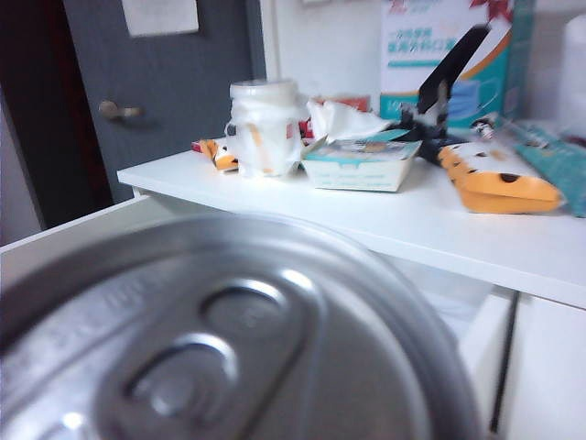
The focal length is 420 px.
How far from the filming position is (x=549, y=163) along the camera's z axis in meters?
0.52

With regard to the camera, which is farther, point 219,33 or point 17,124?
point 17,124

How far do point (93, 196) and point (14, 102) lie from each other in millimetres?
461

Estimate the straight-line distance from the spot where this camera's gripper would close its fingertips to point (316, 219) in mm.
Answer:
357

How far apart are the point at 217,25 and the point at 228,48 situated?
0.07 m

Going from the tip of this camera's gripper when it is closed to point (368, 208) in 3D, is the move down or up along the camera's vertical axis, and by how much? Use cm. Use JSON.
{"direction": "up", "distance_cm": 4.8}

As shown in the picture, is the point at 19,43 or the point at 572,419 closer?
the point at 572,419

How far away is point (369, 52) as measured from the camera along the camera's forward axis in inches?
42.10

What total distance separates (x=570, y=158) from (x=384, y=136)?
0.26 metres

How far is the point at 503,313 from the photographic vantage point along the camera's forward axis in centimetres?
34.8

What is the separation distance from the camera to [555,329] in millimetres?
327

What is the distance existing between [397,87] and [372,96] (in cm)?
7.0

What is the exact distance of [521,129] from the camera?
67.3 cm

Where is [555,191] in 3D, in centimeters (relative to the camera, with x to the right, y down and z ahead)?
(24.5, -2.6, 39.8)

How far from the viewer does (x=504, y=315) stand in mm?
349

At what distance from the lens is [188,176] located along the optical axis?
24.86 inches

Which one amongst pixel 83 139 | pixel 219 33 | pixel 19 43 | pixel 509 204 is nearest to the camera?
pixel 509 204

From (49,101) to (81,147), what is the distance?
0.641 ft

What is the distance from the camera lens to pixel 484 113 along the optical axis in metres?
0.74

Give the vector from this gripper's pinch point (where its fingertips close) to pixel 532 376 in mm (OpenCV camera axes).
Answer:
(207, 96, 257)

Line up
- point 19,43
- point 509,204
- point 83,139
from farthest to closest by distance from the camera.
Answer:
point 83,139 → point 19,43 → point 509,204

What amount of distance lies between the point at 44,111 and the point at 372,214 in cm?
159.6

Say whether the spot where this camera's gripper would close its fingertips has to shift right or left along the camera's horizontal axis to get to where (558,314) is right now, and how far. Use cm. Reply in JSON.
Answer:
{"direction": "right", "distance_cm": 20.9}

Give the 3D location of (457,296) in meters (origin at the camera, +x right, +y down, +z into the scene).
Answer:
(0.142, 0.069, 0.372)

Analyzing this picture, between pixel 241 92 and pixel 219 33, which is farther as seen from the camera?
pixel 219 33

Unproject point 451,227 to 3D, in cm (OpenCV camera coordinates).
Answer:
(14.9, 0.9, 40.5)

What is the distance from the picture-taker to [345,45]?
1103 mm
